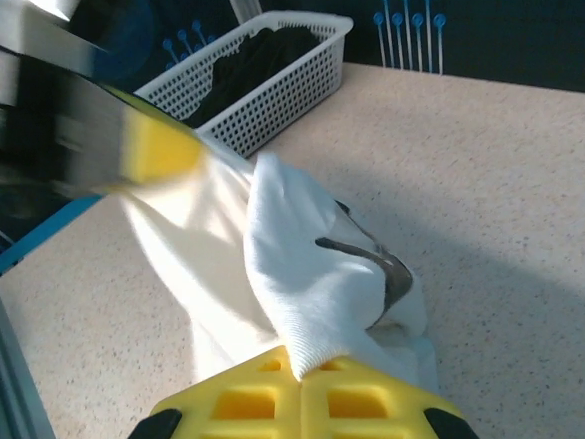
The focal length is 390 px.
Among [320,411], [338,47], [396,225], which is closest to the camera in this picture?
[320,411]

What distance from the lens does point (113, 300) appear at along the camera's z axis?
0.503 metres

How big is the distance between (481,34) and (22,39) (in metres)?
0.550

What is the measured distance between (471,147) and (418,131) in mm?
80

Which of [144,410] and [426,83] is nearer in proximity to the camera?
[144,410]

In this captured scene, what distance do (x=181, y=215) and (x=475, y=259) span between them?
0.997 feet

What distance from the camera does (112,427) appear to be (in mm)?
380

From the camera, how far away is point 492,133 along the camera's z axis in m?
0.496

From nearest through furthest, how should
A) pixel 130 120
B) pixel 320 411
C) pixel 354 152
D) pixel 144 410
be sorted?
1. pixel 320 411
2. pixel 130 120
3. pixel 144 410
4. pixel 354 152

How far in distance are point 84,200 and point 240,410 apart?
29.33 inches

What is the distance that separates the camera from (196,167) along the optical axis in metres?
0.200

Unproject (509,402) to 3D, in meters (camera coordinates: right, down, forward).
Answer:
(0.165, 0.139, 0.292)

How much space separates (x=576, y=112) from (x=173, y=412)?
1.889ft

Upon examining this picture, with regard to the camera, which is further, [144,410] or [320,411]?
[144,410]

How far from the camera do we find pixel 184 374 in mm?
395

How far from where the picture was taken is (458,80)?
1.962 ft

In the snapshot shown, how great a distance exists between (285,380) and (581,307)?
0.350 meters

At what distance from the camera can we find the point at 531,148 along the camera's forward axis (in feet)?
1.503

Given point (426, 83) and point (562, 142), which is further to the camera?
point (426, 83)

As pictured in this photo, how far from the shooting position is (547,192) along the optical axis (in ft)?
1.341

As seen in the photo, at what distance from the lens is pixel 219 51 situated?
28.97 inches

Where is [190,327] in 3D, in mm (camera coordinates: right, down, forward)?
(-113, 120, 434)

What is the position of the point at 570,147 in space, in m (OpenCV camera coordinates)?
(0.318, -0.082, 0.441)
